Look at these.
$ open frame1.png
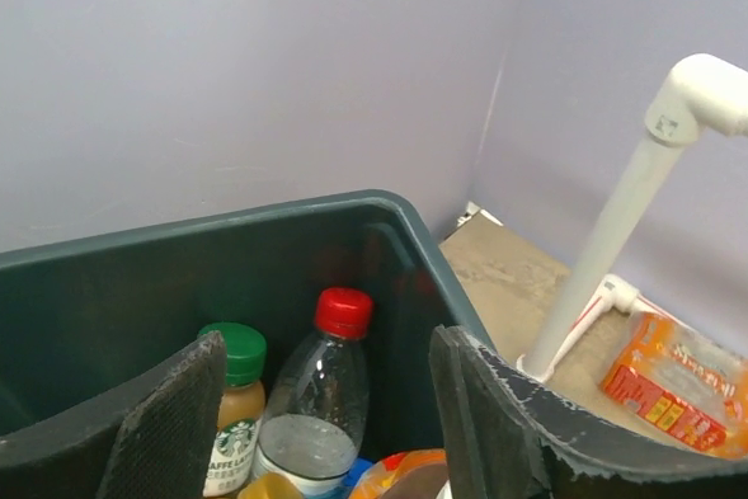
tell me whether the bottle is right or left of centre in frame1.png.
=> left
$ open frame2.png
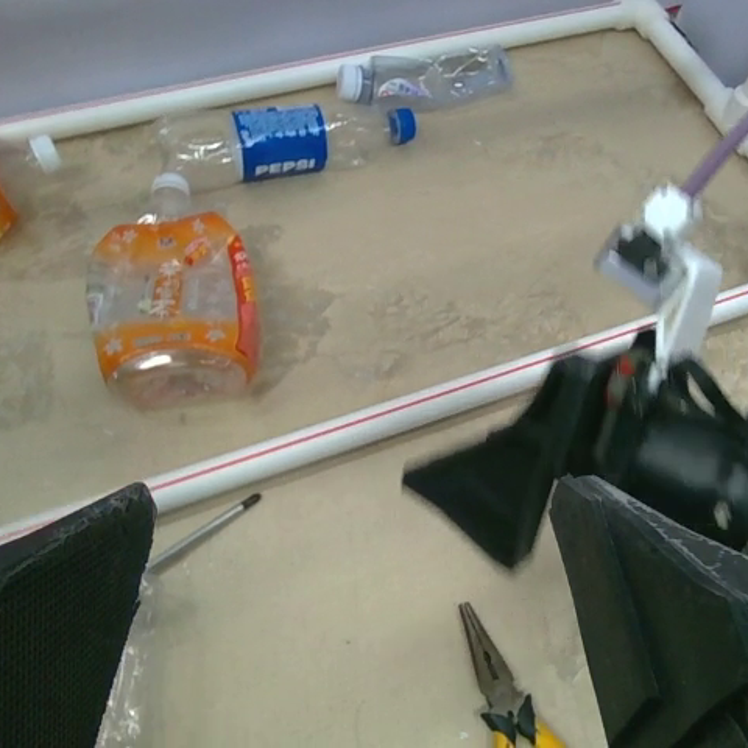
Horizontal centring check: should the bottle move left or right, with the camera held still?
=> right
